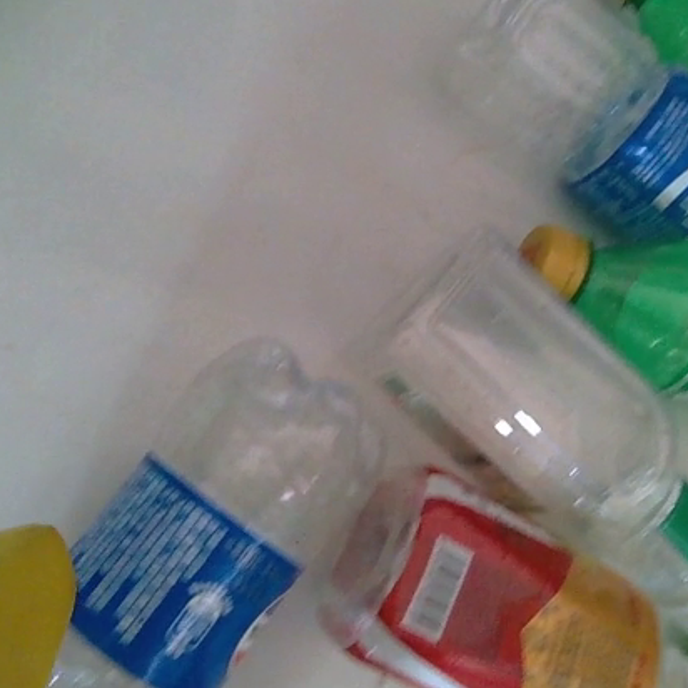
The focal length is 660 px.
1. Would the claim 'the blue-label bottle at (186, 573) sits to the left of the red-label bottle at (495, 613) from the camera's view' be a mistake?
no
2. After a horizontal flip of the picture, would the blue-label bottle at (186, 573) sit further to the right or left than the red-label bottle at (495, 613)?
right
